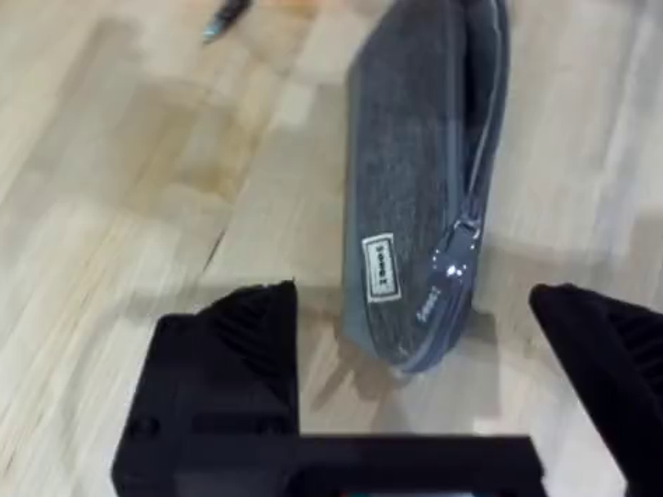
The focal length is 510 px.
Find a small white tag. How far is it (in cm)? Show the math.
Location: (382, 282)
Edges: (378, 236), (384, 301)
Size in pixels = √((384 - 378)² + (301 - 236)²) = 65 px
Real size ≈ 3.6 cm
Depth = focal length × real size / size in pixels = 510 × 3.6 / 65 = 28.2 cm
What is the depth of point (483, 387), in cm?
32.2
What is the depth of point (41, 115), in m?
0.339
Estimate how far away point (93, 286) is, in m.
0.319
